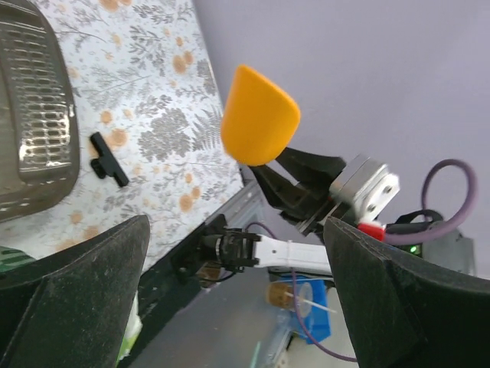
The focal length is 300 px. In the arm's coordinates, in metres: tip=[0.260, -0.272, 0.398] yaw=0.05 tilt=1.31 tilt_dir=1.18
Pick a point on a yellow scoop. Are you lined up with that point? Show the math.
Yellow scoop: pixel (261, 116)
Going straight down, the gripper lands: left of the picture
Offset right in the picture ≈ 0.045 m
Offset up in the picture ≈ 0.075 m
Picture right, in the arm's axes = (cos(yaw), sin(yaw)) = (cos(0.05), sin(0.05)) = (0.999, 0.050)
Picture up, in the arm's axes = (-sin(yaw), cos(yaw)) = (-0.050, 0.999)
Move = offset right · picture right + offset up · picture up = 0.045 · (0.999, 0.050) + 0.075 · (-0.050, 0.999) = (0.041, 0.077) m
New position = tip + move = (0.260, -0.272) + (0.041, 0.077) = (0.301, -0.195) m
Distance to move = √(0.041² + 0.077²) = 0.087 m
Lined up (within 0.02 m)? 0.087 ≥ 0.02, so no
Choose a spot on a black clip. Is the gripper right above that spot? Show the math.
Black clip: pixel (106, 165)
Going straight down, the gripper lands: left of the picture
Offset right in the picture ≈ 0.160 m
Offset up in the picture ≈ 0.113 m
Picture right, in the arm's axes = (cos(yaw), sin(yaw)) = (cos(0.05), sin(0.05)) = (0.999, 0.050)
Picture up, in the arm's axes = (-sin(yaw), cos(yaw)) = (-0.050, 0.999)
Move = offset right · picture right + offset up · picture up = 0.160 · (0.999, 0.050) + 0.113 · (-0.050, 0.999) = (0.154, 0.121) m
New position = tip + move = (0.260, -0.272) + (0.154, 0.121) = (0.414, -0.151) m
Distance to move = √(0.154² + 0.121²) = 0.196 m
Lined up (within 0.02 m)? 0.196 ≥ 0.02, so no
